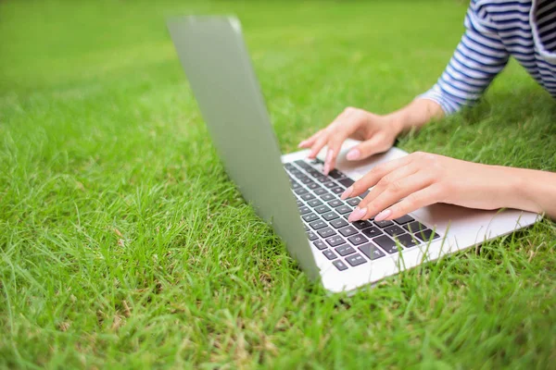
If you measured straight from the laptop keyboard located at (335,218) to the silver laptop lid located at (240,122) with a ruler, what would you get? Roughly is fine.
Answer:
5 inches
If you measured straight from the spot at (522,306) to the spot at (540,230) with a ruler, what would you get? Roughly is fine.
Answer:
4 inches
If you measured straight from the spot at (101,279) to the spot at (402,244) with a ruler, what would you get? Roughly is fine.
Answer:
10 inches
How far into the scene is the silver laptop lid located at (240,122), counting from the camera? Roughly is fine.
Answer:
16 inches
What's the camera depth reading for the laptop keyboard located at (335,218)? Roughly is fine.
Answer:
19 inches
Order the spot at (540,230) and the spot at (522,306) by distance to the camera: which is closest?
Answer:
the spot at (522,306)
